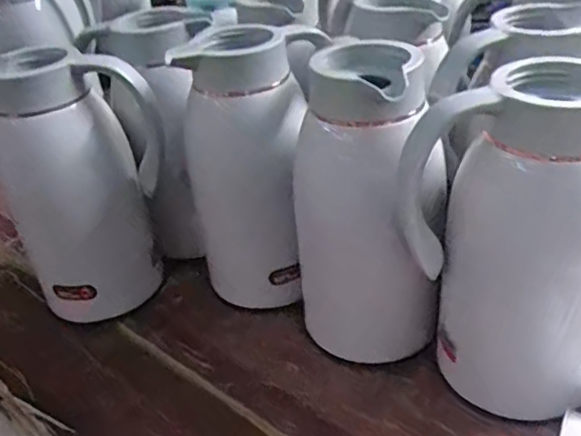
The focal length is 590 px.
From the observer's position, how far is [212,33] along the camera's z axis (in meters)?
0.580

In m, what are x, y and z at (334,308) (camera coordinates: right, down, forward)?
(0.041, 0.085, 0.550)

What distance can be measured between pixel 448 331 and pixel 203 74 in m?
0.316

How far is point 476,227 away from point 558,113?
0.106 metres

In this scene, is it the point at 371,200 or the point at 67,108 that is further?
the point at 67,108

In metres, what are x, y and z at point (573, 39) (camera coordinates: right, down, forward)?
(0.243, -0.153, 0.503)

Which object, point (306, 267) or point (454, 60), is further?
point (306, 267)

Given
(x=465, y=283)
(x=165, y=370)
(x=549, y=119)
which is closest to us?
(x=549, y=119)

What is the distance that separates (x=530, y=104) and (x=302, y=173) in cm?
19.5

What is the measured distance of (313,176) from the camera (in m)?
0.501

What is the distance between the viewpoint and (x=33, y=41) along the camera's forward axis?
89.4cm

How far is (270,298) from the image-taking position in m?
0.625

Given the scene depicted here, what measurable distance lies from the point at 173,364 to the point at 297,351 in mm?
123

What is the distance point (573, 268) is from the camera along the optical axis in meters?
0.434

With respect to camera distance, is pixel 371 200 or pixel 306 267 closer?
pixel 371 200

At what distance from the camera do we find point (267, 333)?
610 millimetres

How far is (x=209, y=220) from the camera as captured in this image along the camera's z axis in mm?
606

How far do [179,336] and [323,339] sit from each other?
15.8 centimetres

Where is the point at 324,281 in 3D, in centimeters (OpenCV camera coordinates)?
(3.1, 5.9, 54.6)

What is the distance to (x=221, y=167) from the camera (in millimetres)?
573

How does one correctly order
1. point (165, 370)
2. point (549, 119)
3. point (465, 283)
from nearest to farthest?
point (549, 119)
point (465, 283)
point (165, 370)

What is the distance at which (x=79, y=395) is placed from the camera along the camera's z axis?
614 millimetres

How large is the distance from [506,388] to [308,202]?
22.5 centimetres
